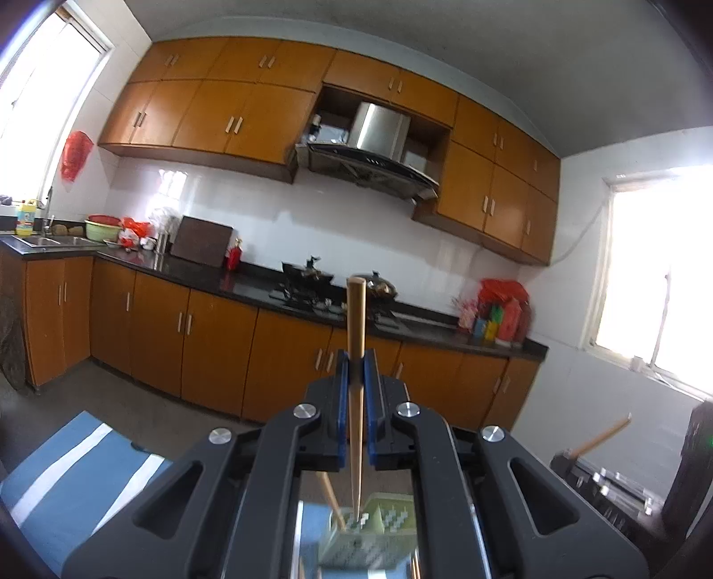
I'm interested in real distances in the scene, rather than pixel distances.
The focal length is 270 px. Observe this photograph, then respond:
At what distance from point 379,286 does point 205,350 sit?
103.7cm

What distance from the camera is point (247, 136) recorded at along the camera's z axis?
134.7cm

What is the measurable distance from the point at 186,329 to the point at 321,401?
1465mm

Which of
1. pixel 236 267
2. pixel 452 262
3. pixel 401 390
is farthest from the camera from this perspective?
pixel 452 262

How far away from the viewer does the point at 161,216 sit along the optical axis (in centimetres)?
155.3

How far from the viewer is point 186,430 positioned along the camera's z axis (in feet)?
3.69

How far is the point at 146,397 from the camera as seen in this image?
1.20m

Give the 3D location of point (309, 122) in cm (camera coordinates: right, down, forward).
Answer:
(-30.3, -109.9, 152.9)

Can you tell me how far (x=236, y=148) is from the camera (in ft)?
4.42

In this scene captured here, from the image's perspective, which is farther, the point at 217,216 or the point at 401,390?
the point at 217,216

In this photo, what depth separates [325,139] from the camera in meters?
1.77

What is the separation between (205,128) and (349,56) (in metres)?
1.07

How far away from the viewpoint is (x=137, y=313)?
117.6 cm

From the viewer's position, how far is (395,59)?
1411 mm

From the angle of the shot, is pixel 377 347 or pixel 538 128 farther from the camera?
pixel 538 128

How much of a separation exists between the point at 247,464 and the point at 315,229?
1.88m

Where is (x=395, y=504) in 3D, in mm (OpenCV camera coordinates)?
(54, 290, 286)
